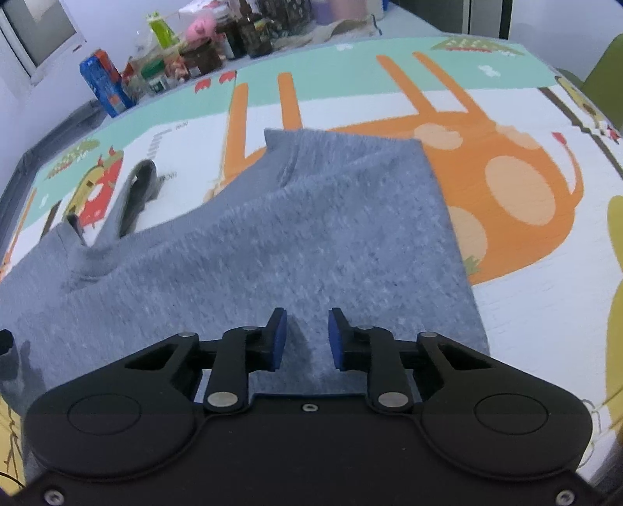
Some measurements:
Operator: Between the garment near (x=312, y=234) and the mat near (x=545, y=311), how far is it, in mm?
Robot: roughly 181 mm
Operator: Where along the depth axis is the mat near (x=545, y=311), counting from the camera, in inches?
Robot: roughly 5.9 in
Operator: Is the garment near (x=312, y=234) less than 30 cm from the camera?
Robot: yes
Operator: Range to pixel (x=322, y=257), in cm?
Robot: roughly 19.1 cm
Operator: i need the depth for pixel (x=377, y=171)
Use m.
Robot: roughly 0.209 m
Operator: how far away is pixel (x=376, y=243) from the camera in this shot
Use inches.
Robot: roughly 7.4 in
